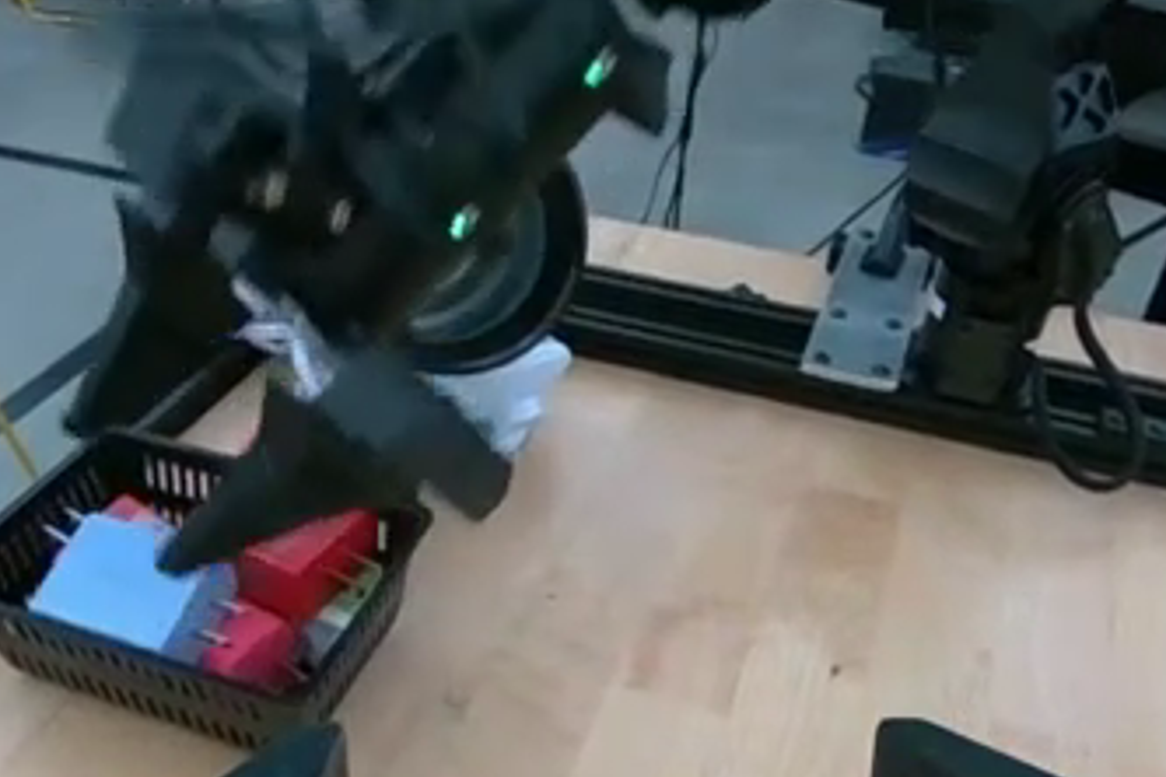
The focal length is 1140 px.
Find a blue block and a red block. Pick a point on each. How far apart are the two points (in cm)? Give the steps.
Blue block: at (106, 589), depth ≈ 40.1 cm
Red block: at (292, 568), depth ≈ 40.9 cm
Difference across the image ≈ 6.5 cm
Depth difference = 40.9 - 40.1 = 0.8 cm
Straight-line distance = √(difference across the image² + depth difference²) = √(6.5² + 0.8²) = 6.5 cm
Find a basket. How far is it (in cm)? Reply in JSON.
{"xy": [145, 467], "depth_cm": 48.2}
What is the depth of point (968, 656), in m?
0.462
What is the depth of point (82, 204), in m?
2.845
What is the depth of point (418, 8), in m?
0.296
